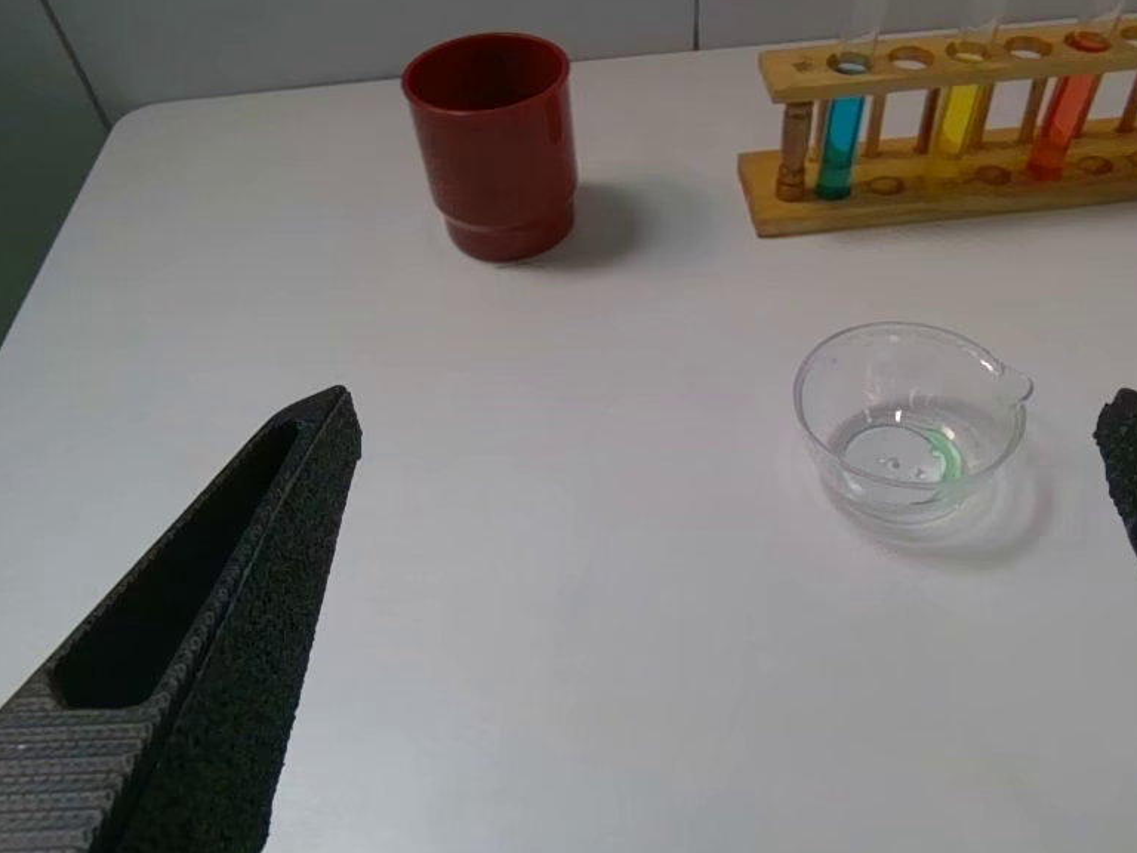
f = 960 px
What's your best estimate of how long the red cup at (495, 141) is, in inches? Around 4.5 inches long.
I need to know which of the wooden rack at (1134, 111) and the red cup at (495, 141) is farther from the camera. The wooden rack is farther.
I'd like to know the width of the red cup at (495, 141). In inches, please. Roughly 2.9 inches.
